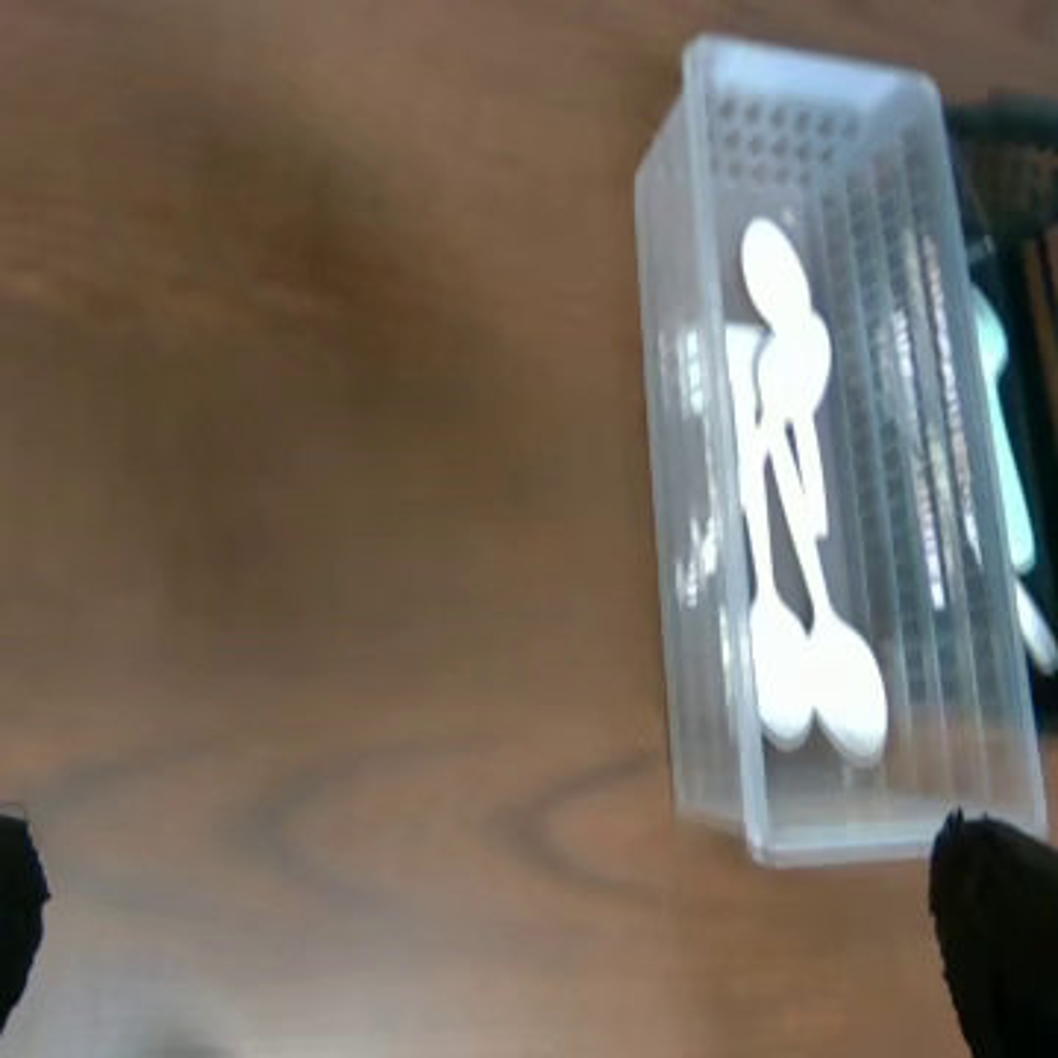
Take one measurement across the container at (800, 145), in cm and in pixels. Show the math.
Actual span ≈ 14.1 cm
Edge pixels: (653, 467), (985, 424)
Span in pixels = √((985 - 653)² + (467 - 424)²) = 335 px
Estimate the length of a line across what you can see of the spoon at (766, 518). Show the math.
Actual span ≈ 20.9 cm
Edge pixels: (751, 329), (786, 747)
Span in pixels = √((786 - 751)² + (747 - 329)²) = 419 px
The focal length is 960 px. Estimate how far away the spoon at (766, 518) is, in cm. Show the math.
Depth = focal length · actual span / span in pixels = 960 · 20.9 / 419 = 47.9 cm
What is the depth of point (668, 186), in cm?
43.3
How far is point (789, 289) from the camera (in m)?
0.50
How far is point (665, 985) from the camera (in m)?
0.41
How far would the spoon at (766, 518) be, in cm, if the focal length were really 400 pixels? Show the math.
Depth = focal length · actual span / span in pixels = 400 · 20.9 / 419 = 20.0 cm
